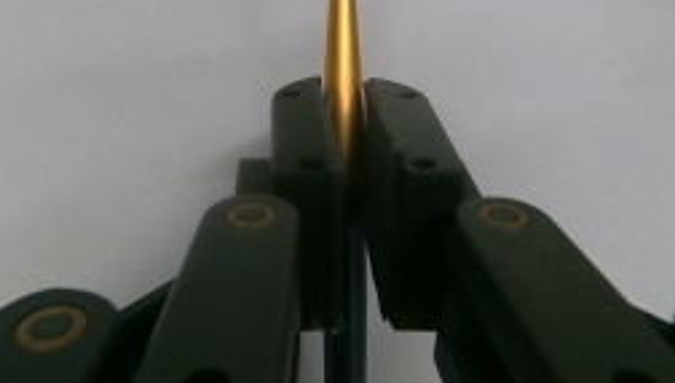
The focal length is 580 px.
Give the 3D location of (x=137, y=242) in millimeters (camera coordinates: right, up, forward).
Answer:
(-40, -10, 115)

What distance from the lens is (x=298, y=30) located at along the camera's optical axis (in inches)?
4.69

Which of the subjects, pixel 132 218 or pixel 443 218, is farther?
pixel 132 218

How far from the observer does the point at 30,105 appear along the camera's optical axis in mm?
110

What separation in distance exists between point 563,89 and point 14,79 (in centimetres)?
11.4

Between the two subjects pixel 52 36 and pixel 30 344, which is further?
pixel 52 36

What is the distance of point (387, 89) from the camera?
10.8 cm

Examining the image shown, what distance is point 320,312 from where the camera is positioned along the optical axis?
89mm

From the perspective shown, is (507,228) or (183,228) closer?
(507,228)

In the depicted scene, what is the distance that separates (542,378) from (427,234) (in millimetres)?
32

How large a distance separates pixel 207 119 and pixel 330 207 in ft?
0.142

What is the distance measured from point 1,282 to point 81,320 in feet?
0.200

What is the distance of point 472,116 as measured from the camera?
0.126 meters

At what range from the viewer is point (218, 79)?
117 millimetres

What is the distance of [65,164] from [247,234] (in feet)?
0.186

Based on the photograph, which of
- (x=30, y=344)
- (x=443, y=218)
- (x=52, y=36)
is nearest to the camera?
(x=30, y=344)

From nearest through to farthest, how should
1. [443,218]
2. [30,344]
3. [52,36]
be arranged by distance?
[30,344] → [443,218] → [52,36]

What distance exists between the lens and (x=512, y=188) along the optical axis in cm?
12.8

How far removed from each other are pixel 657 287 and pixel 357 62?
0.281ft

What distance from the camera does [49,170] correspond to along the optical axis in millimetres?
111

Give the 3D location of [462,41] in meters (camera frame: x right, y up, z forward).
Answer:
(0.027, 0.032, 0.126)

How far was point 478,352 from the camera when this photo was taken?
80 mm

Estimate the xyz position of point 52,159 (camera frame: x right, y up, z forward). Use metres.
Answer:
(-0.056, 0.006, 0.112)
